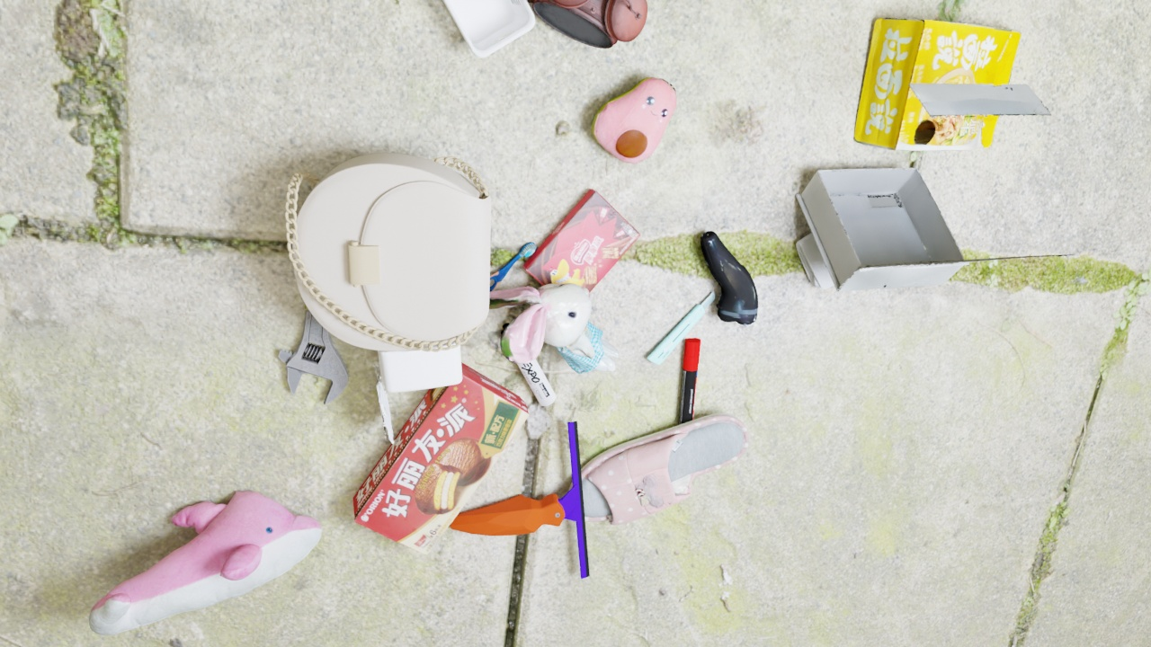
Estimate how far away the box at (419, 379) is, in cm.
99.6
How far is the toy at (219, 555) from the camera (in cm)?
98.5
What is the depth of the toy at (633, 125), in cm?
100.2
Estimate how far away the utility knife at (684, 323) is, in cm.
113.4
